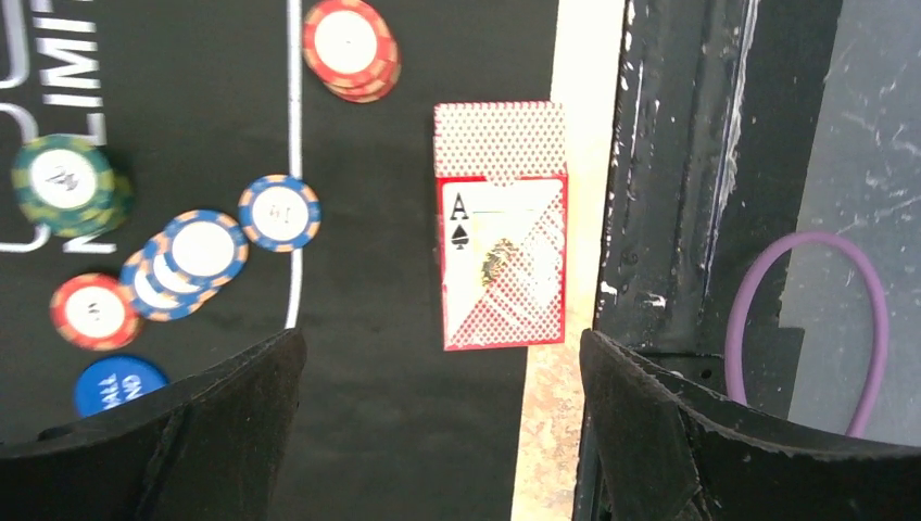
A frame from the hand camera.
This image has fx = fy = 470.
For the blue-rimmed chip at pixel (279, 203), the width is 41 millimetres.
